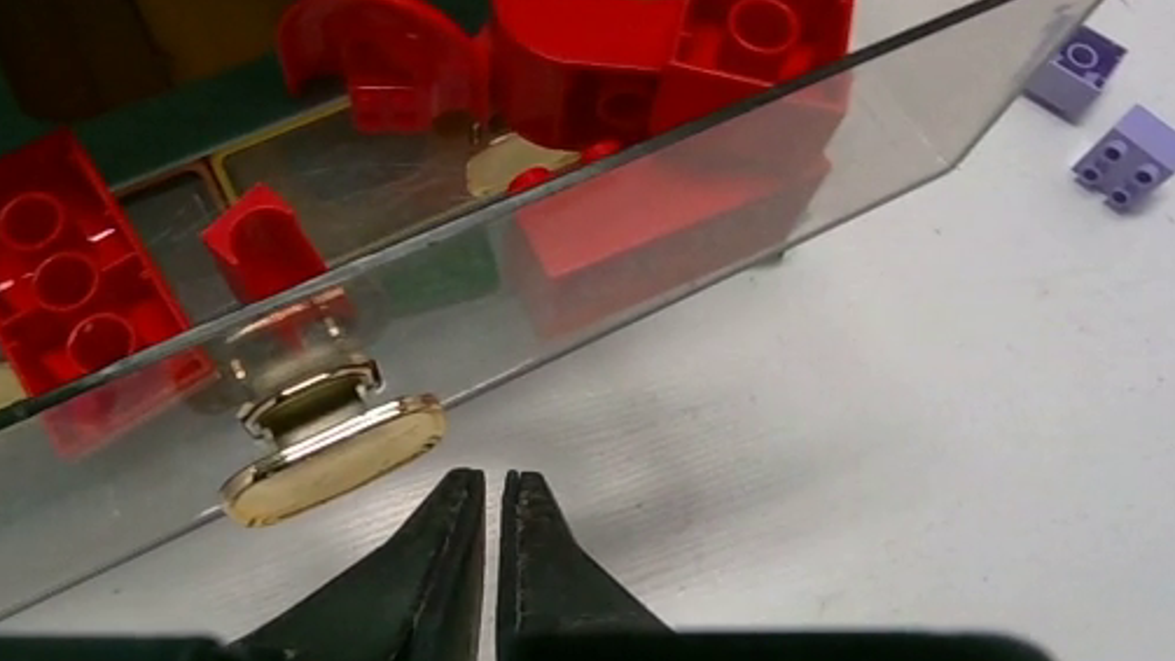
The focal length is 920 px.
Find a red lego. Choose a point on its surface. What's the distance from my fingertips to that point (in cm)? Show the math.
Where the fingertips would meet: at (493, 490), depth ≈ 14.9 cm
Red lego: at (412, 68), depth ≈ 20.3 cm
Forward = object depth - fingertip depth = 20.3 - 14.9 = 5.4 cm
Right of the fingertips ≈ -2.0 cm
Down from the fingertips ≈ -8.7 cm
Total distance = √(forward² + right² + down²) = √(5.4² + (-2.0)² + (-8.7)²) = 10.4 cm
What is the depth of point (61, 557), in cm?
16.8
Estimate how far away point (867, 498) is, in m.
0.358
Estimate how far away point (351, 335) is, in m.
0.147
